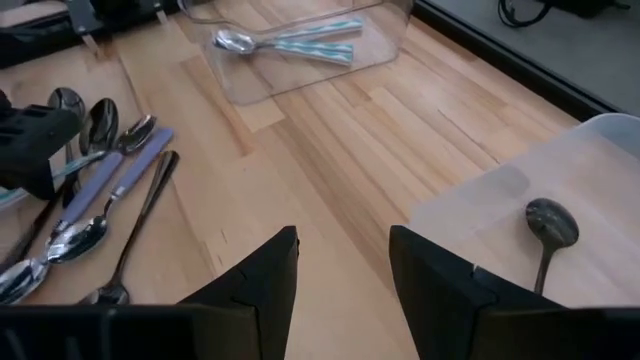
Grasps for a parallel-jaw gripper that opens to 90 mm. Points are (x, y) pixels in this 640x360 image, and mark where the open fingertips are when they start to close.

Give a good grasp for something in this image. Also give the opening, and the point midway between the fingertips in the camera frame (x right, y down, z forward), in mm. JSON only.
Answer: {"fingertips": [[427, 191], [447, 215]], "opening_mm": 28, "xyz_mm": [107, 20, 286]}

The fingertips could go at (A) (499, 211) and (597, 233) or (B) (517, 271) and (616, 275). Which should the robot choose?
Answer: A

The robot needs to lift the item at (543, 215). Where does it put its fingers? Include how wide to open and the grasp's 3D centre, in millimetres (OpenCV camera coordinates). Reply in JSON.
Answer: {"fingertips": [[503, 227], [593, 229]], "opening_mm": 72, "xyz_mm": [193, 39, 268]}

